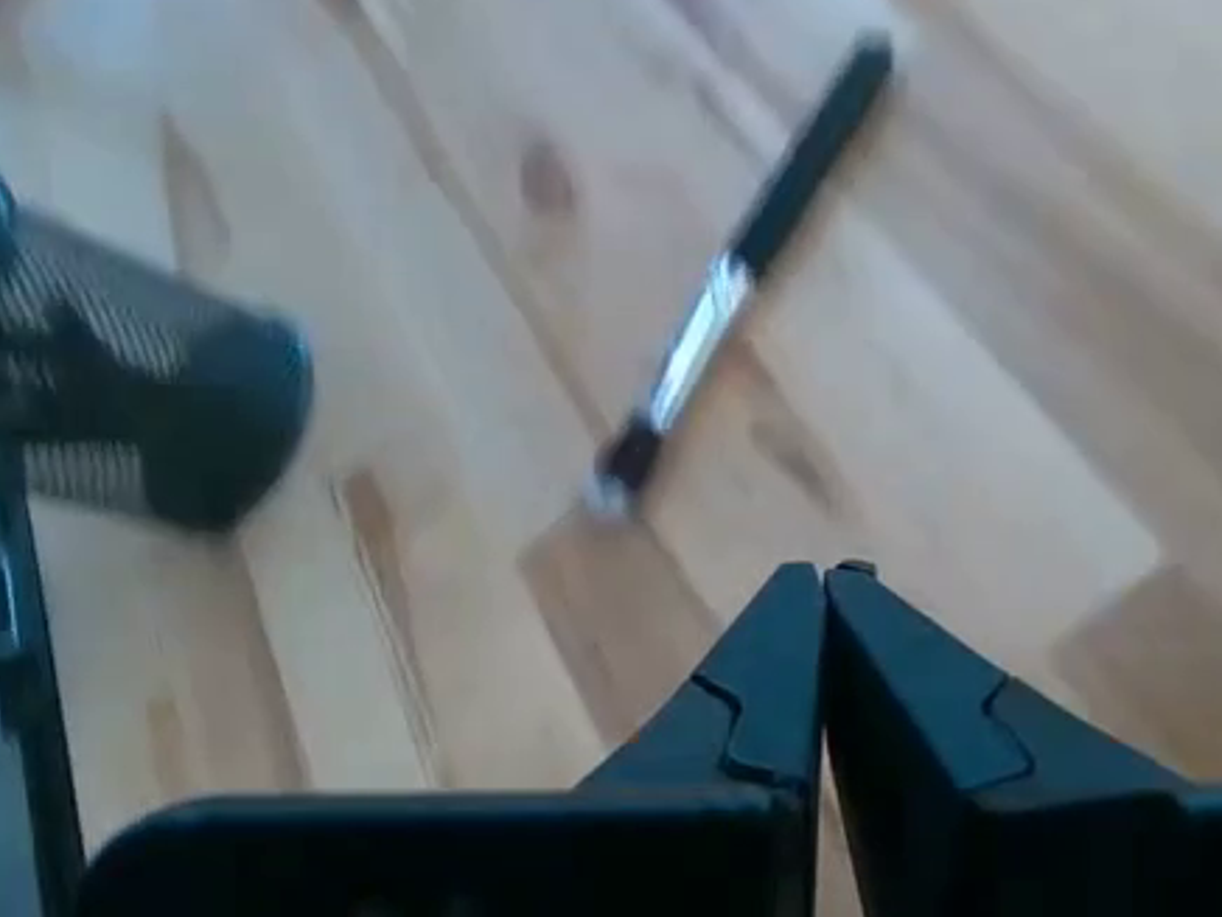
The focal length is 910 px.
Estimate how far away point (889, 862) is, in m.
0.076
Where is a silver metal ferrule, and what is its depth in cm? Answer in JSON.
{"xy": [724, 290], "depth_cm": 23.6}
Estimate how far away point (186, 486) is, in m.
0.285
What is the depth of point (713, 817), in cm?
3.5
